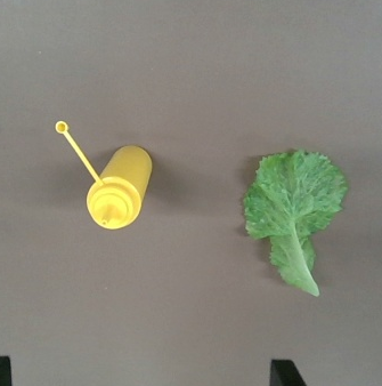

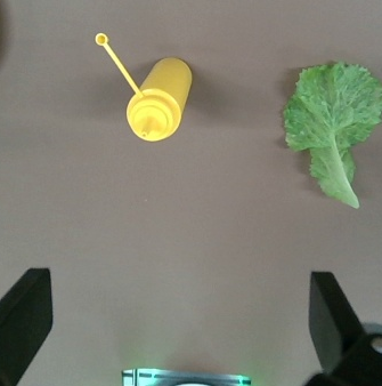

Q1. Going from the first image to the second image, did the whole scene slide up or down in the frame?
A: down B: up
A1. B

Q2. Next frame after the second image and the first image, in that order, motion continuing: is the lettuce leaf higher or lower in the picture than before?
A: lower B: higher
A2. A

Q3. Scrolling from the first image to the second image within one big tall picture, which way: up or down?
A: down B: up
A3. A

